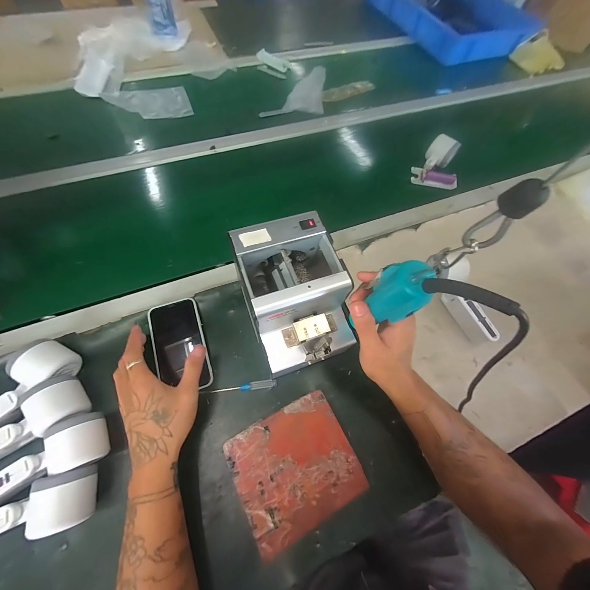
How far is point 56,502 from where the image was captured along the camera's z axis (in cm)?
27.6

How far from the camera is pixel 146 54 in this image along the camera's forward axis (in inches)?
29.33

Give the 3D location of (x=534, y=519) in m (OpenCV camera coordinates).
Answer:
(0.265, 0.249, 0.279)

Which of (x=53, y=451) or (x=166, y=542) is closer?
(x=166, y=542)

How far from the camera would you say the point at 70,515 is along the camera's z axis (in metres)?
0.28

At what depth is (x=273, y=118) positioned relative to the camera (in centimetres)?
67.3

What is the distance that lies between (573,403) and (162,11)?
1.34m

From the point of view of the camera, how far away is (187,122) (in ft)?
2.12

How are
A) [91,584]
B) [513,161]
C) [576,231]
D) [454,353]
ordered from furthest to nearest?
[513,161] > [576,231] > [454,353] > [91,584]

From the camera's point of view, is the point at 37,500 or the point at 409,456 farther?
the point at 409,456

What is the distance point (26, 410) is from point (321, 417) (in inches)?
14.34

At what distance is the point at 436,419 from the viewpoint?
1.034 ft

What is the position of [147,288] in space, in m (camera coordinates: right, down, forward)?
(-0.257, -0.011, 0.439)

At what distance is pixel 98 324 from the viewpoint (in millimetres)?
397

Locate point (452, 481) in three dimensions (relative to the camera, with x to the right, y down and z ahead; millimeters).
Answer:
(196, 233, 315)

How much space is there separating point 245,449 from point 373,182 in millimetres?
571

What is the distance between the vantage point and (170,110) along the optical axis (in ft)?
2.13

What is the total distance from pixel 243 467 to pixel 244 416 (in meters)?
0.07

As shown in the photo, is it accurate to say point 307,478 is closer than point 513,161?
Yes

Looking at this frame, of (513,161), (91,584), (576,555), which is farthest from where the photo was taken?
(513,161)

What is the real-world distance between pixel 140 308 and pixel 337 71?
3.122 ft

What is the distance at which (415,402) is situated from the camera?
1.036 ft

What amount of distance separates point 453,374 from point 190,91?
92.7cm
